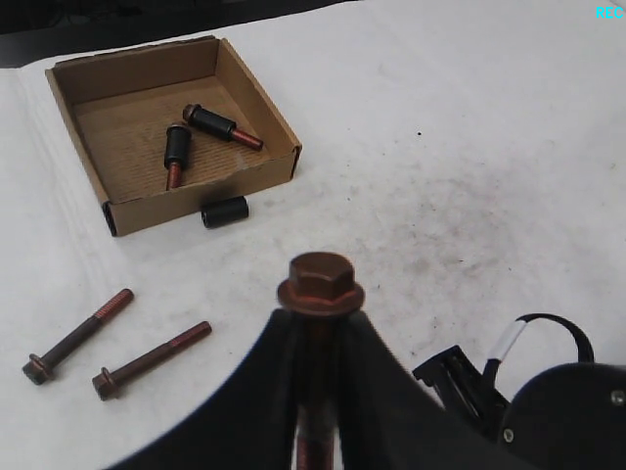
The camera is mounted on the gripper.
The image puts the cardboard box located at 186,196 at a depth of 14 inches.
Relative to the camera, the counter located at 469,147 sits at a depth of 19 inches.
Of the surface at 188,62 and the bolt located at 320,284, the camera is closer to the bolt located at 320,284.
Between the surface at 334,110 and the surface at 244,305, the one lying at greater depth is the surface at 334,110.
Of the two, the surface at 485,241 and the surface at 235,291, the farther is the surface at 485,241.
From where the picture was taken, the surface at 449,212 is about 16 inches away.
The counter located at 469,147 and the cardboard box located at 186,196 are 11 inches apart.
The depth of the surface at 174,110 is 17 inches.
